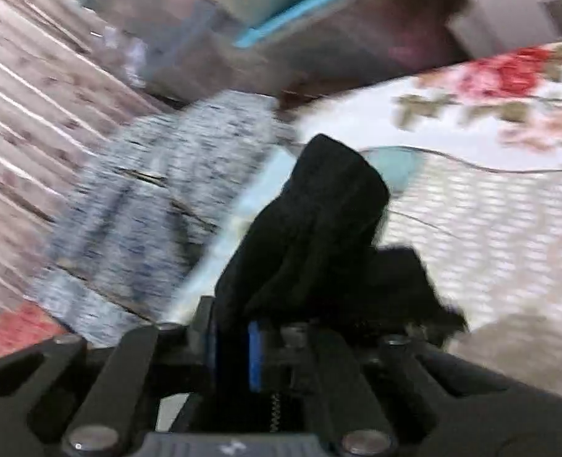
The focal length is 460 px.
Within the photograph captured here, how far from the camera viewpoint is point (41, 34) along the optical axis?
3.339 feet

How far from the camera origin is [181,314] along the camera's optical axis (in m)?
0.62

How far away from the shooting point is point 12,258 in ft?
3.57

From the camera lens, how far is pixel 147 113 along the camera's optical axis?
1194mm

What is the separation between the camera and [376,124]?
54.6cm

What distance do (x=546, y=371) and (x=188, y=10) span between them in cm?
81.5

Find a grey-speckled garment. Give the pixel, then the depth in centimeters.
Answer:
[153,196], 67.6 centimeters

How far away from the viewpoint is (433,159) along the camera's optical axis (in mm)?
430

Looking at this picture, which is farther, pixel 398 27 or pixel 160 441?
pixel 398 27

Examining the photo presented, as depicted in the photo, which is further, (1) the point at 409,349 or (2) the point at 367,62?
(2) the point at 367,62

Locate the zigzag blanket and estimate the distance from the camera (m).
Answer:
(549, 233), 0.288 m

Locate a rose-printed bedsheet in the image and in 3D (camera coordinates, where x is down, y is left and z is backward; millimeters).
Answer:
(519,84), at (-133, -233, -389)

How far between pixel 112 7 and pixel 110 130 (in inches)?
13.53

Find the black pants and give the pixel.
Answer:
[321,226]

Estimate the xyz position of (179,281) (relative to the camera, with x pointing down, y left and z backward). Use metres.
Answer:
(0.077, 0.145, -0.652)

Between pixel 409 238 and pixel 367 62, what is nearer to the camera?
pixel 409 238

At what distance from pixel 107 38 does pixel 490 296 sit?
44.63 inches

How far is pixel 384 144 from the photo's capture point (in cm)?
51.0

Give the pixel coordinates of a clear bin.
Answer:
[354, 31]

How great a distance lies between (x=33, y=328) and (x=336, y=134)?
55.7 centimetres

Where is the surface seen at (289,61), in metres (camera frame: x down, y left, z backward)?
(-0.270, -0.018, -0.715)

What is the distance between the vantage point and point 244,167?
0.65 meters
